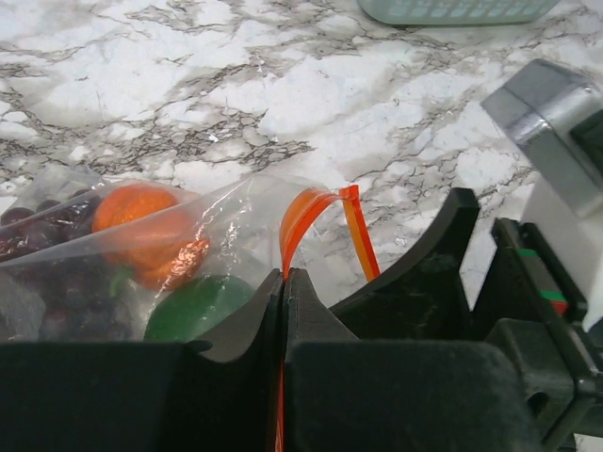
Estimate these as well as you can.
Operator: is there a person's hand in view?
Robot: no, there's no hand visible
Operator: What's the distance to the bag at pixel (226, 217) from the camera position (millimetres)?
Robot: 284
Operator: Is the orange zip at pixel (295, 226) or the point at (256, 307) the nearer one?
Robot: point at (256, 307)
Operator: Now determine: the point at (584, 383) or the point at (362, 346), which is farther from the camera?
Robot: point at (584, 383)
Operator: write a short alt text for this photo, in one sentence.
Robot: a black robot gripper holds the orange-edged opening of a clear plastic bag with colorful items inside, on a marbled surface.
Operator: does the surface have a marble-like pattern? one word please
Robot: yes
